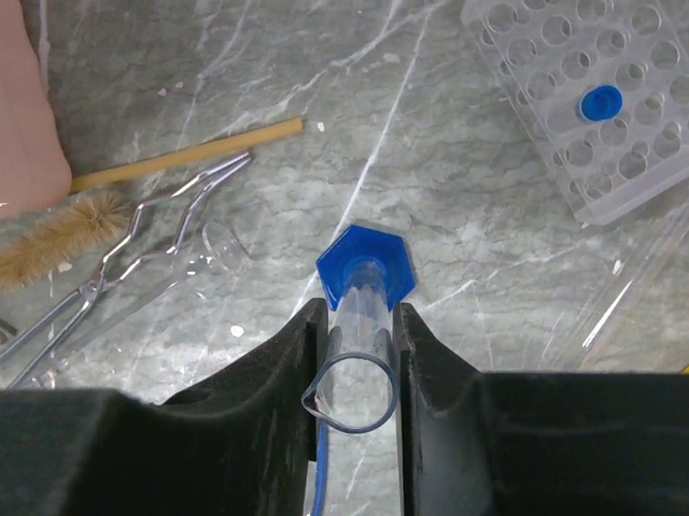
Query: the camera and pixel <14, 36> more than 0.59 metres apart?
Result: nope
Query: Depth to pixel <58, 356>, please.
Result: 0.304 metres
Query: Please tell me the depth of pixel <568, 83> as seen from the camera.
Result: 0.244 metres
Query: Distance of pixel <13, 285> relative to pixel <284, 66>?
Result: 0.209 metres
